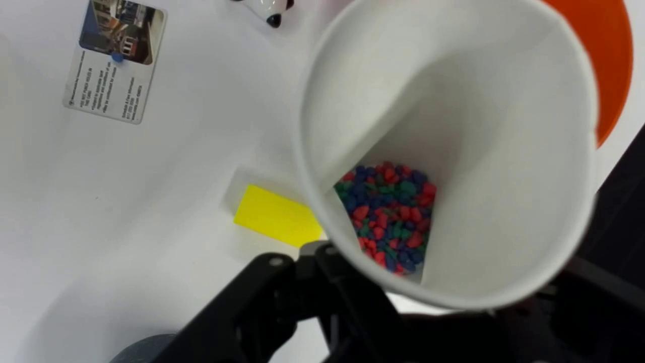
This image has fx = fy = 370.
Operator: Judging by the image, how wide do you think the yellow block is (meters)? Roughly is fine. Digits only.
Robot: 0.03
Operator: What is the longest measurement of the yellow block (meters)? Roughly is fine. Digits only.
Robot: 0.06
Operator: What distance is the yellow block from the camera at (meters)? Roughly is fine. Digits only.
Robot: 0.25
